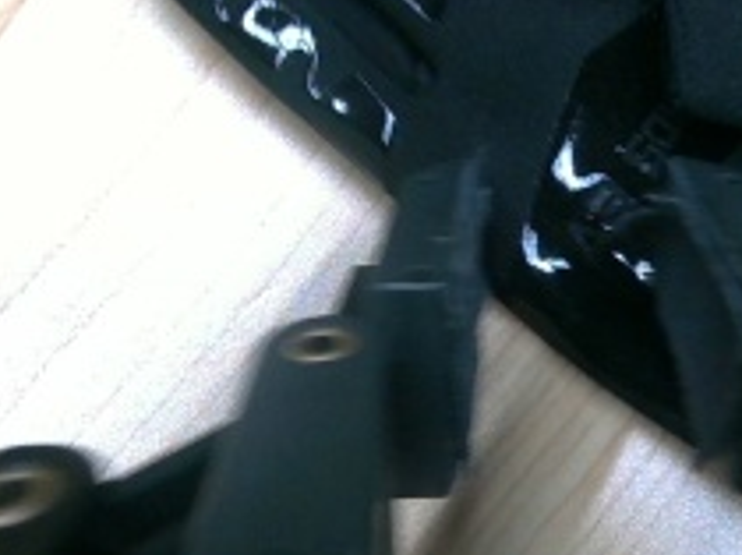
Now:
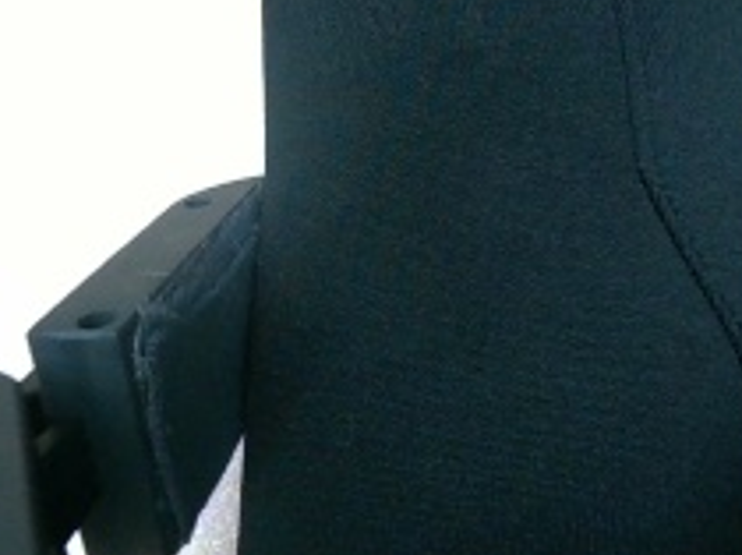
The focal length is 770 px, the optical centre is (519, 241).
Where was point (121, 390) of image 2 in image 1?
on the gripper
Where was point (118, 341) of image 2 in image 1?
on the gripper
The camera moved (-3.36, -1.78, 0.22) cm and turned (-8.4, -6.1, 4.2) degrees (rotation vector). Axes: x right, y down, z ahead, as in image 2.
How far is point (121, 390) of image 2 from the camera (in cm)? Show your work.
Same point in image 1: it moves with the camera, so can't triangulate
Estimated depth ≈ 6.9 cm
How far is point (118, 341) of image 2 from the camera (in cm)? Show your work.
Same point in image 1: it moves with the camera, so can't triangulate
Estimated depth ≈ 6.8 cm
